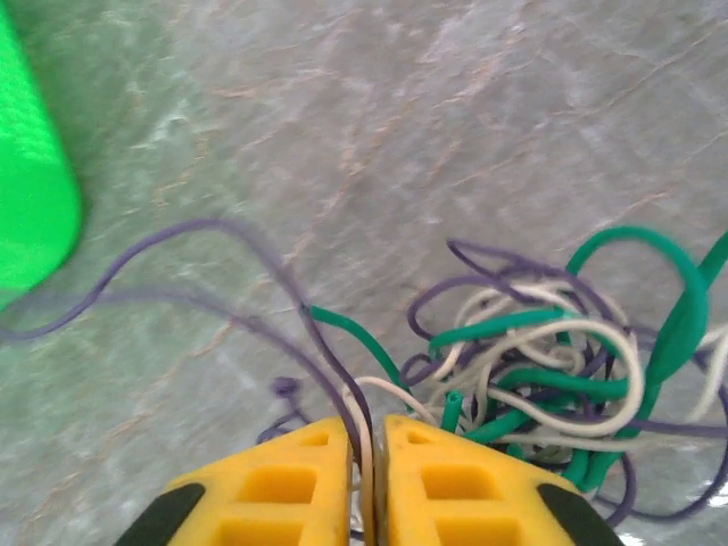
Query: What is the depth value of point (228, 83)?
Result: 0.195 m
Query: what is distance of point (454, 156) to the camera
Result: 0.162 m
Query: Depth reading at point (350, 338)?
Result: 0.167 m
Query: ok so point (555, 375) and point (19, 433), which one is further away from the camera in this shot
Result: point (19, 433)
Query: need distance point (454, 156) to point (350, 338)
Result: 0.077 m
